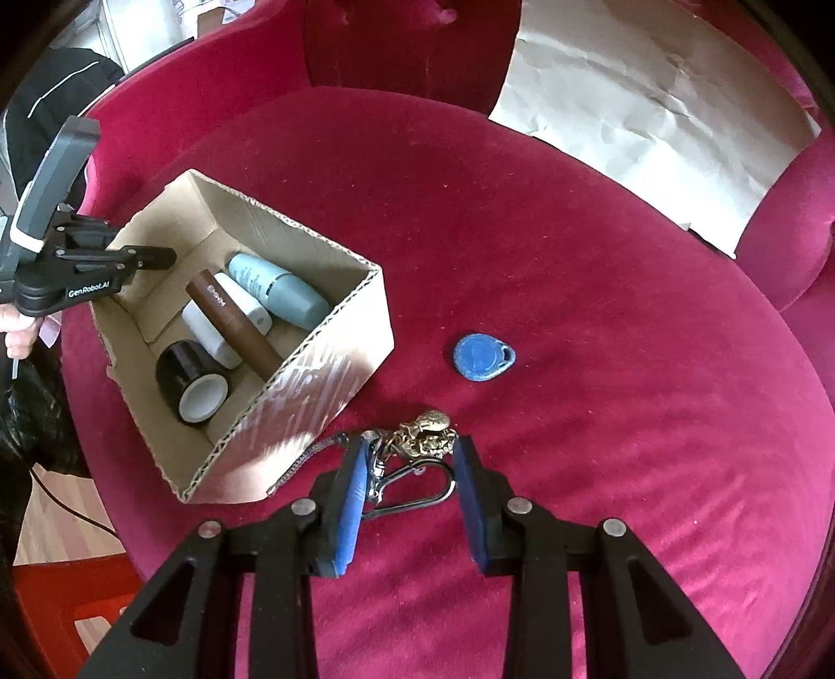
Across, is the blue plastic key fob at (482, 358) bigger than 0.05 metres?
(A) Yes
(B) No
B
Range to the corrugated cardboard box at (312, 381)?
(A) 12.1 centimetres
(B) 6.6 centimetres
A
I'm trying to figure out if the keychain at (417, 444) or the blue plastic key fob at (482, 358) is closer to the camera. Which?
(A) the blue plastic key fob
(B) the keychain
B
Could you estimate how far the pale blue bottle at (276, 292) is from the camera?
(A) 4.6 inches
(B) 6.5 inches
B
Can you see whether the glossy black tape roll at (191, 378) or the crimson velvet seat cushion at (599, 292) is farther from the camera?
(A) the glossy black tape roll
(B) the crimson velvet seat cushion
B
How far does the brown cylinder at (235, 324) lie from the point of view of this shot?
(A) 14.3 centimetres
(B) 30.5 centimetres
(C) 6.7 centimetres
A
